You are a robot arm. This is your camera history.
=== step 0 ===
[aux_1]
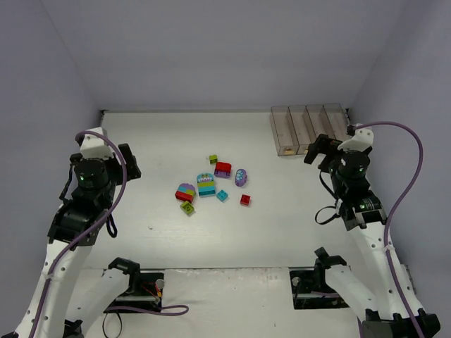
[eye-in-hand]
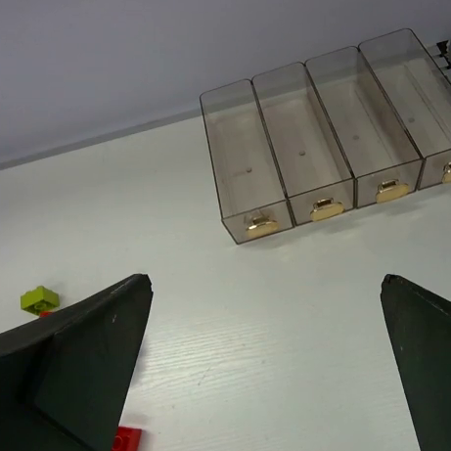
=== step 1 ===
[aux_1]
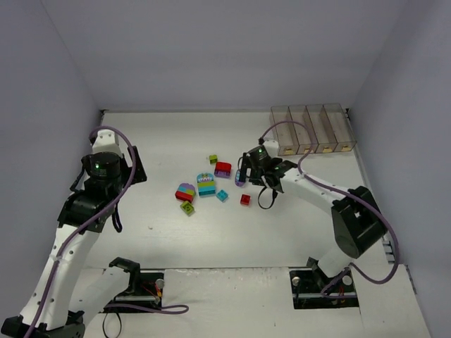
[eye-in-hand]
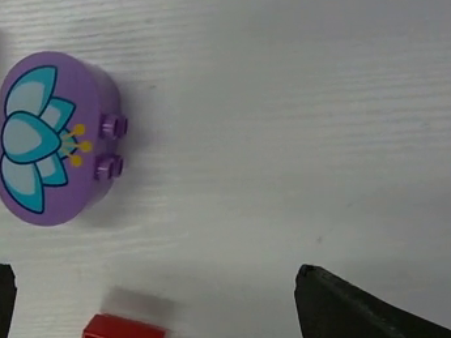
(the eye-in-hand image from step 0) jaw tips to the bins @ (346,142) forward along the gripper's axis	36 centimeters.
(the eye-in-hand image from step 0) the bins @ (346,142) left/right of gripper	Right.
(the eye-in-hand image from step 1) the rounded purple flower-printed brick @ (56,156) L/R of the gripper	Left.
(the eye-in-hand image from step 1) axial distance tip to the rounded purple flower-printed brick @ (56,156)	5 centimeters.
